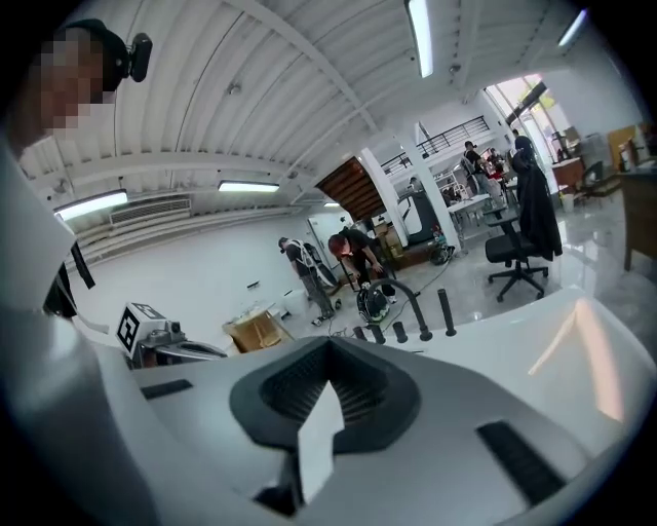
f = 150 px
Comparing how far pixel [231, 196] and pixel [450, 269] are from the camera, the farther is pixel [231, 196].
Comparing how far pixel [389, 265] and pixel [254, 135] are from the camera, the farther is pixel [389, 265].
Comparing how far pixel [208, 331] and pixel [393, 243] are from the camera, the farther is pixel [393, 243].
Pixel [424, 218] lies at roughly 8.8 feet from the camera.
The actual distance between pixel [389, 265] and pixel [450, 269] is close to 3.6 feet.
